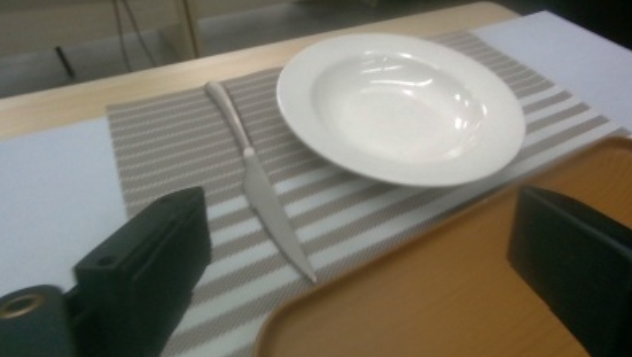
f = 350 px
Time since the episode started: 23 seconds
What's the depth of the plate at pixel (398, 108) in this frame? I need it in inches. Format: JSON
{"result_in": 13.0}
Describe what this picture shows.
A white dish and a knife rest on a striped placemat beside a brown tray, with dark gripper fingers in view at the sides.
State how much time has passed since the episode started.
23 seconds
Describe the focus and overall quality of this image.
The image is somewhat soft and blurry, with low detail.
Between the spot at (63, 10) and the spot at (84, 73), what's closest to the camera? Format: JSON
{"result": "spot at (63, 10)"}
Tell me how far into the scene the spot at (69, 39) sits, measured from the camera. I need it in inches. Format: JSON
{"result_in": 45.0}
Say how much deeper the spot at (192, 15) sits than the spot at (233, 118). I need it in inches. Format: JSON
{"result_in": 37.5}
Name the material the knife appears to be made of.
Shiny metal
